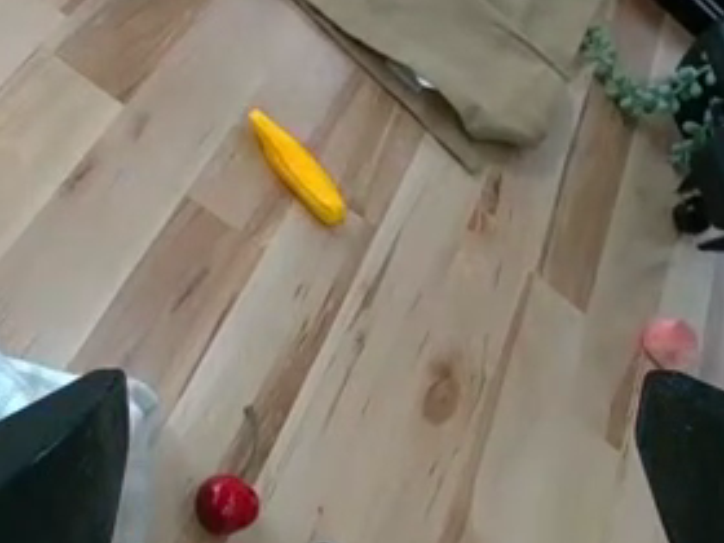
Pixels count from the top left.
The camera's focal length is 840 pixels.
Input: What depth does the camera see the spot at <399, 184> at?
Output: The range from the camera to the spot at <399, 184> is 44.0 centimetres.
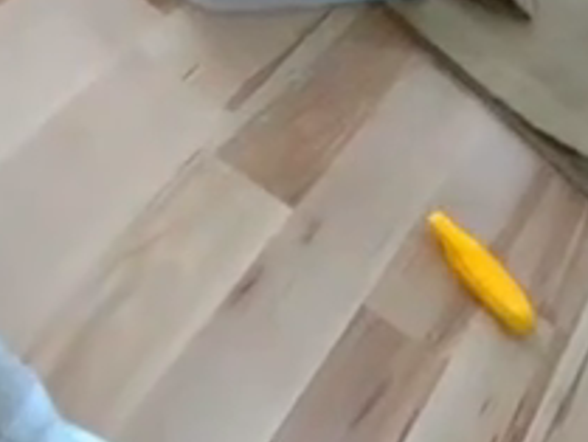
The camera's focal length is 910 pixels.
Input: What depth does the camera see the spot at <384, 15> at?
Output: The range from the camera to the spot at <384, 15> is 46.8 centimetres.
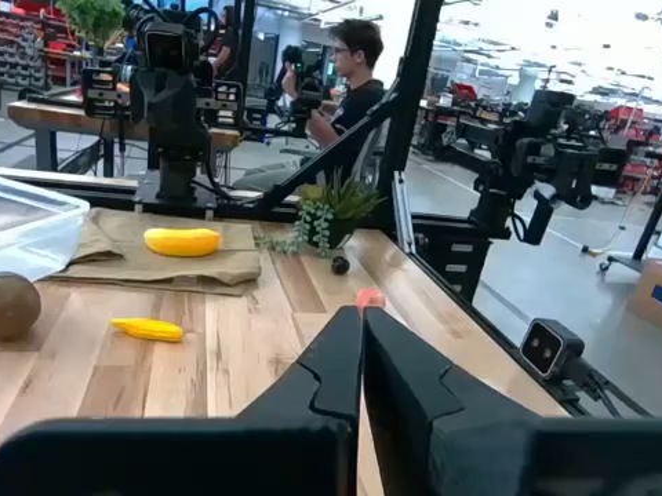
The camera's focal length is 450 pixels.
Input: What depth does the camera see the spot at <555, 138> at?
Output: The range from the camera to the spot at <555, 138> is 74.1 centimetres.
